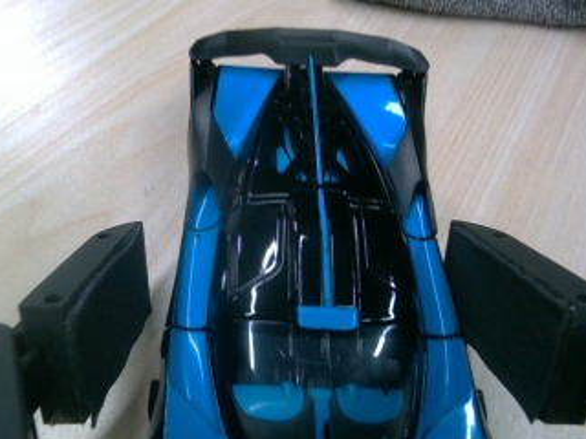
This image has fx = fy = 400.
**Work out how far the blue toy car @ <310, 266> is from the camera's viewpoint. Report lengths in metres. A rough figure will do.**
Approx. 0.09 m.

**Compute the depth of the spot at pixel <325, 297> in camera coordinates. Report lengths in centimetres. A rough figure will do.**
Approx. 8 cm.

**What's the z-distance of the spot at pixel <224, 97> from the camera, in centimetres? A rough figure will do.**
Approx. 11 cm.

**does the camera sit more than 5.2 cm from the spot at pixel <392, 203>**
Yep.

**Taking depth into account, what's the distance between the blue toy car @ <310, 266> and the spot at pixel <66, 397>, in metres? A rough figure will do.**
Approx. 0.05 m.

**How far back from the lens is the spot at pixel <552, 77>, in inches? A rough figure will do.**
Approx. 7 in.

